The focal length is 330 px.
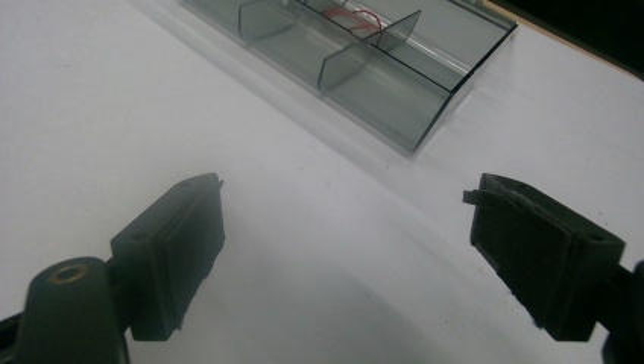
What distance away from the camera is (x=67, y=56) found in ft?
0.526

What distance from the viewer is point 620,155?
0.235 metres

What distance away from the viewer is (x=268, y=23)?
0.189 meters

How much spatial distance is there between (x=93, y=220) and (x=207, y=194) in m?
0.061

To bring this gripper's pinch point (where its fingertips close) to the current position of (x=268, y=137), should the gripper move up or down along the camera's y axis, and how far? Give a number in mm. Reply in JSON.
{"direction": "up", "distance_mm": 28}

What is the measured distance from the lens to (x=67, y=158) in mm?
127

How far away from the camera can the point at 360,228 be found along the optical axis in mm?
142

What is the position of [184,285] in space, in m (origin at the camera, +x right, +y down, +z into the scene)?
(-0.030, 0.023, 0.073)

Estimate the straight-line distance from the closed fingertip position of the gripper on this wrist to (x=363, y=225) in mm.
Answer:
34

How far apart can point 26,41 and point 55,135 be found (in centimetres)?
6.7

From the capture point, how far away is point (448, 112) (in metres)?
0.214

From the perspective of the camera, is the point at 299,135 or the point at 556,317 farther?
the point at 299,135

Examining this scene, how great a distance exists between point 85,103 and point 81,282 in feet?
0.400

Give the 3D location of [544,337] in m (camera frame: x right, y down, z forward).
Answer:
(0.090, 0.063, 0.132)

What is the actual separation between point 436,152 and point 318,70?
0.080 meters

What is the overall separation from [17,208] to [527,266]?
0.156 meters

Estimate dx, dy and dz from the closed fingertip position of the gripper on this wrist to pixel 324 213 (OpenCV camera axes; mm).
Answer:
(-8, 7, 29)

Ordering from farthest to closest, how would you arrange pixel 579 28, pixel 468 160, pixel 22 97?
pixel 579 28 > pixel 468 160 > pixel 22 97

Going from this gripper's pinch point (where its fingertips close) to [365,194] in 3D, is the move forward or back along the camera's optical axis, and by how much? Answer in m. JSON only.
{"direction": "forward", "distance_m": 0.041}

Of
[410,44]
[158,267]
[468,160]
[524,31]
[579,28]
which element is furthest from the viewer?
[579,28]

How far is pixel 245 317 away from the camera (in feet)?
0.356

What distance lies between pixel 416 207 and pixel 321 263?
2.28 inches

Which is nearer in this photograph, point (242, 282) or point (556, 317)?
point (556, 317)

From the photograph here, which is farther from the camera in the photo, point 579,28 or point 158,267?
point 579,28

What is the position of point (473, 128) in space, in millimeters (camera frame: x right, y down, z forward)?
(97, -34, 210)

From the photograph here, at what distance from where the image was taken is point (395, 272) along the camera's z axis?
133mm

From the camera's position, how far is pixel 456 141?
197mm
